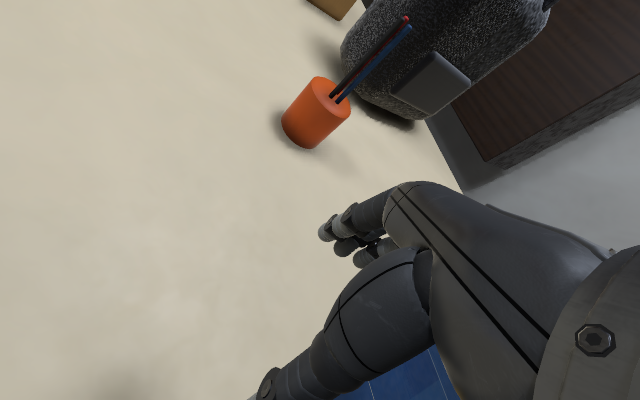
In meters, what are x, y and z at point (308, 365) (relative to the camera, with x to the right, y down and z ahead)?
(-0.003, 0.050, 0.091)

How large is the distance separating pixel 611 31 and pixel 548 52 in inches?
9.60

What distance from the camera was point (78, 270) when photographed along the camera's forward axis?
26.9 cm

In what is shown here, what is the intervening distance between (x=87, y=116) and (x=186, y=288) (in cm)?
22.4

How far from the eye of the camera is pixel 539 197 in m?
2.035

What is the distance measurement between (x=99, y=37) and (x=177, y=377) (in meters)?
0.431

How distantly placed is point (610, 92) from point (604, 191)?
65.8cm

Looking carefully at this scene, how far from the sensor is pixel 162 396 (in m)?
0.264

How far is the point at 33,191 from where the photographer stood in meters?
0.276

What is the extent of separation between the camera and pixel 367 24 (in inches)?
28.76

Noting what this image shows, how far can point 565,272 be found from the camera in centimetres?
5.0

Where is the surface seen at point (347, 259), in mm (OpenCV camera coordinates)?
(45, 98, 498)

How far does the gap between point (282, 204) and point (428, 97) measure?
1.880 feet

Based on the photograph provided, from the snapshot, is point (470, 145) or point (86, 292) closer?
point (86, 292)

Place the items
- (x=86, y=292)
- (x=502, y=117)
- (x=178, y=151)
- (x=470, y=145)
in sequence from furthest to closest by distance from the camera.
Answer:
(x=470, y=145) > (x=502, y=117) > (x=178, y=151) > (x=86, y=292)

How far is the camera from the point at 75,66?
1.183 feet

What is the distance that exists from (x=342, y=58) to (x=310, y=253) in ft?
1.900

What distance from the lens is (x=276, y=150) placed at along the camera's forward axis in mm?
517

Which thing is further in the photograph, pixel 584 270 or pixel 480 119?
pixel 480 119

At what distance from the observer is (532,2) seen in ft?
2.153

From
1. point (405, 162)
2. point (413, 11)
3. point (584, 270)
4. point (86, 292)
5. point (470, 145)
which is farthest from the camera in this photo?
point (470, 145)

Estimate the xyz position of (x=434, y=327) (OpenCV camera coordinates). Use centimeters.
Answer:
(2.5, 2.8, 6.6)

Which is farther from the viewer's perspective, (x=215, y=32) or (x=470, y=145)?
(x=470, y=145)
